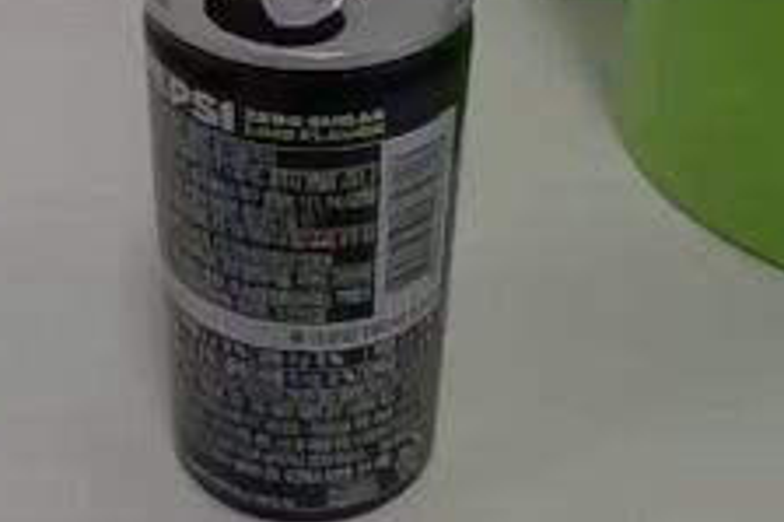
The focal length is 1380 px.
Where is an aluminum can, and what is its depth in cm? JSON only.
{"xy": [302, 204], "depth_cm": 21.1}
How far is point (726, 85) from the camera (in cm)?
31.9
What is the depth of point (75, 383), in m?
0.286
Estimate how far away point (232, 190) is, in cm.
21.2
